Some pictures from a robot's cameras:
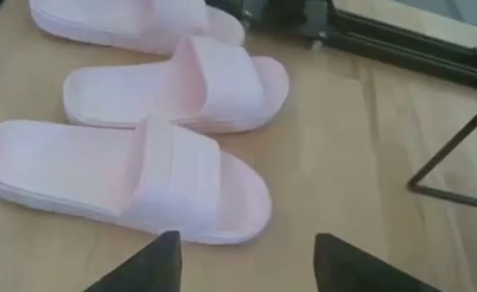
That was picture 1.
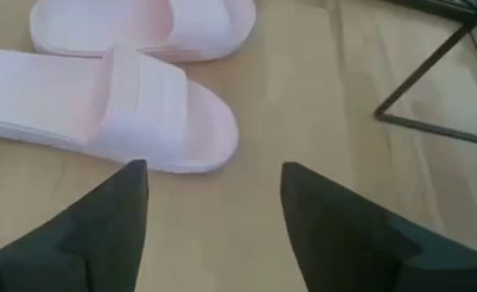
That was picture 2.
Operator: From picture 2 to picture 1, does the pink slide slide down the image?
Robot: yes
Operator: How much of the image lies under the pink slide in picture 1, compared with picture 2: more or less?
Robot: less
